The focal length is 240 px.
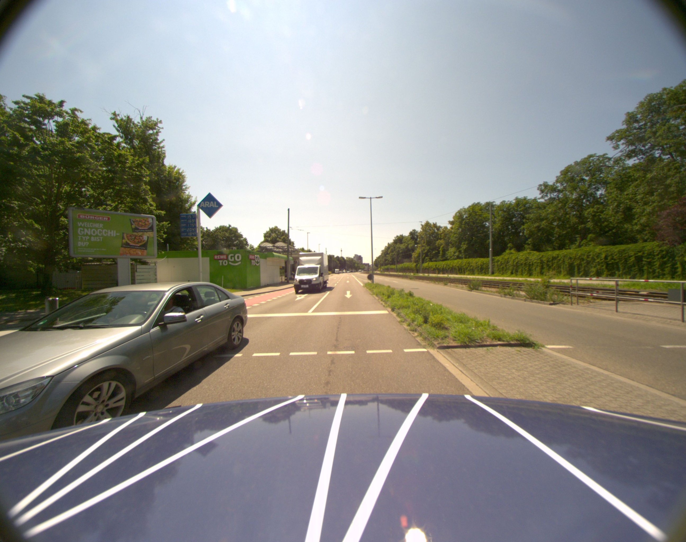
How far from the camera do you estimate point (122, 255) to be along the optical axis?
593 inches

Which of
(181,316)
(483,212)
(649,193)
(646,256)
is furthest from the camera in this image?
(483,212)

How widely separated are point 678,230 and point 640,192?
740cm

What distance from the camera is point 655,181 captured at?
23.4 metres

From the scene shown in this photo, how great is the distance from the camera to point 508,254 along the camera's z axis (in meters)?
32.2

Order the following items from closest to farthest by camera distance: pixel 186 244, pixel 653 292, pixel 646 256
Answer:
pixel 653 292, pixel 646 256, pixel 186 244

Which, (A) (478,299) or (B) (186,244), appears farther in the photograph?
(B) (186,244)

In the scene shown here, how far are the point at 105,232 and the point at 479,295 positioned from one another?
2276cm

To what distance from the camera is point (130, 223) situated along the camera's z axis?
15.3 meters

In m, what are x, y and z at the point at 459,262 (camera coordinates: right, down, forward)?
(21.79, -2.08, 45.72)

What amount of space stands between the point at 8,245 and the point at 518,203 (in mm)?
55346

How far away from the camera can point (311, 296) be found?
55.5ft

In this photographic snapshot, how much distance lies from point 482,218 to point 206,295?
55.7 metres

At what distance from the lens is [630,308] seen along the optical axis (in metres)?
8.43

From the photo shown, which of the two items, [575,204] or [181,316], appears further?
[575,204]

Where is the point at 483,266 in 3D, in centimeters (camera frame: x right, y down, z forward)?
(2183, -107, 3766)

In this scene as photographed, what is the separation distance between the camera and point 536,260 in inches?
1069

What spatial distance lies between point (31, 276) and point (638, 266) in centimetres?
5040

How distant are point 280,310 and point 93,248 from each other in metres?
12.8

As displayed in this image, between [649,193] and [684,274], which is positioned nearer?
[684,274]

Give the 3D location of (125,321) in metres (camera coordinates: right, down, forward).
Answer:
(-3.51, 0.77, 3.87)

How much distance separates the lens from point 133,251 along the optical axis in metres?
15.4

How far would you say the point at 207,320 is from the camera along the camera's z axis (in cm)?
408
